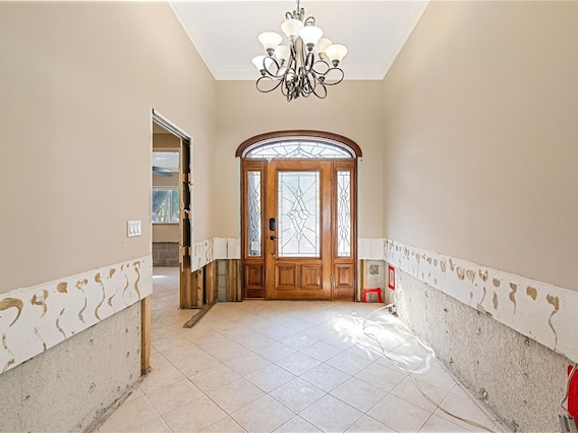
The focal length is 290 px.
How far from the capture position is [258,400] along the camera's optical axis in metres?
2.02

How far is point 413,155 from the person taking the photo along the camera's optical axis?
3102 mm

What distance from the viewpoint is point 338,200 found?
4.37 meters

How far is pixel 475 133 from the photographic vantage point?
2.00m

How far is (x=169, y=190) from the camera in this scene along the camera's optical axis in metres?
8.19

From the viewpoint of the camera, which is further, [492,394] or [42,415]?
[492,394]

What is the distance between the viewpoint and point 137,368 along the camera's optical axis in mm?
2295

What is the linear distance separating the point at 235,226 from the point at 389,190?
2317 mm

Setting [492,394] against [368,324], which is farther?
[368,324]

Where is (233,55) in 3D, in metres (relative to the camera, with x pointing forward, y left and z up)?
(3.90, 0.74, 2.18)

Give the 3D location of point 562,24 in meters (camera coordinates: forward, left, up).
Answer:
(1.34, -1.33, 0.93)

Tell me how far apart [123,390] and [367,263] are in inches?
130

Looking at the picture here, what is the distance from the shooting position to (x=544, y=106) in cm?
143

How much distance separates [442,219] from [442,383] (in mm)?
1327

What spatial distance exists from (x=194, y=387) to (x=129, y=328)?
67 cm

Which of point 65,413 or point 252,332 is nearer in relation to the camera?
point 65,413

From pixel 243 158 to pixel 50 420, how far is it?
3519mm

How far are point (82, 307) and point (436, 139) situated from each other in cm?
298

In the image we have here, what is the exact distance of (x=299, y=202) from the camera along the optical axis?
4376mm

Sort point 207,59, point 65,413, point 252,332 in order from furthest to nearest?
point 207,59 > point 252,332 > point 65,413

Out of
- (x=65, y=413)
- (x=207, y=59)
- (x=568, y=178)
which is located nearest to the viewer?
(x=568, y=178)

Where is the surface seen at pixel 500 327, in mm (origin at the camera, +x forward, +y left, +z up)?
(1791, -1369, -721)

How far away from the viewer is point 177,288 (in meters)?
5.23
